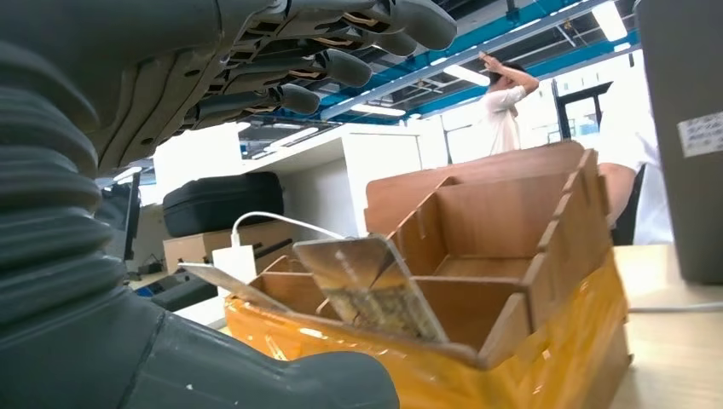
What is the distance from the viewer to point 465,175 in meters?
0.25

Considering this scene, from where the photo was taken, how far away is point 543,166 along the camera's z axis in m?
0.21

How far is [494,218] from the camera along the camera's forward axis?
220mm

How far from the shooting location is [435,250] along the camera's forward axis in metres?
0.24

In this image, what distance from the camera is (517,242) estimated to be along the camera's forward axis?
0.698 ft
